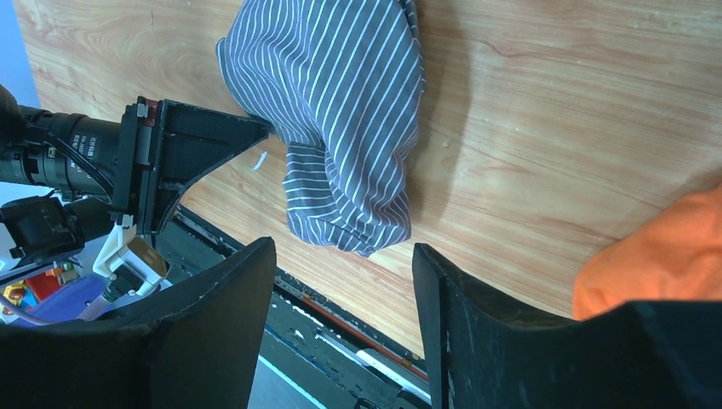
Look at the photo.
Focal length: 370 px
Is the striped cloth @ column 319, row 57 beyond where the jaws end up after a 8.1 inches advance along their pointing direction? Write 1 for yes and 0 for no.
0

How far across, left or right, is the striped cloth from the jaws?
left by 0.6 inches

